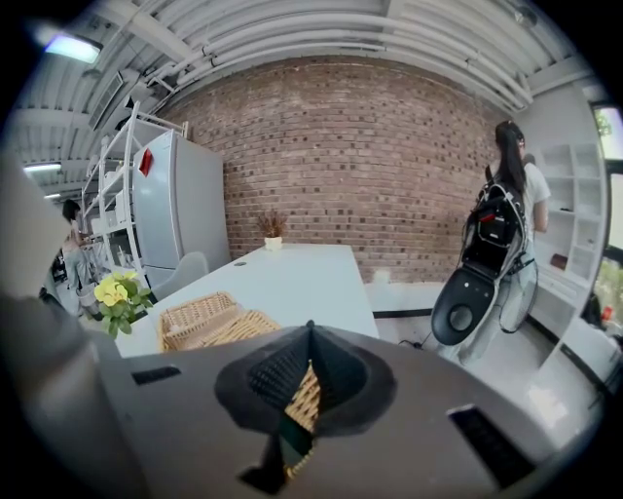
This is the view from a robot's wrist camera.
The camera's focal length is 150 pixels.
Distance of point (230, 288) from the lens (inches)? approx. 17.4 inches
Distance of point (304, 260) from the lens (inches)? approx. 28.3 inches
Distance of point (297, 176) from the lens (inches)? approx. 43.6 inches
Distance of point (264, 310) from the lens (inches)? approx. 13.6 inches
